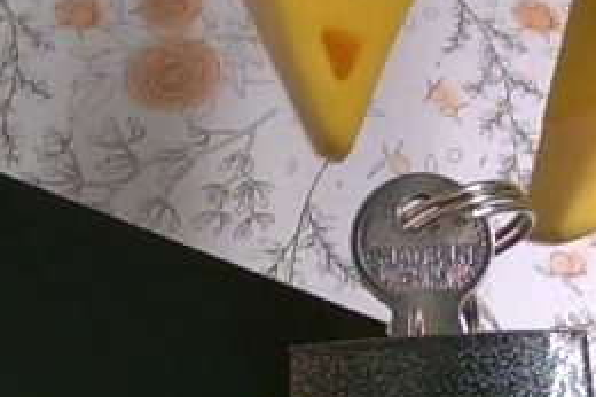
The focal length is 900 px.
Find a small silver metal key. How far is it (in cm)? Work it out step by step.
Pixel: (425, 271)
Opposite edges: (354, 254), (491, 254)
Size in the image = 491 − 354 = 137 px
Real size ≈ 1.5 cm
Distance = focal length × real size ÷ size in the image = 900 × 1.5 ÷ 137 = 9.9 cm
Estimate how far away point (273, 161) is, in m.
0.349
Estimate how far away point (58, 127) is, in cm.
34.9
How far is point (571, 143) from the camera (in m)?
0.126
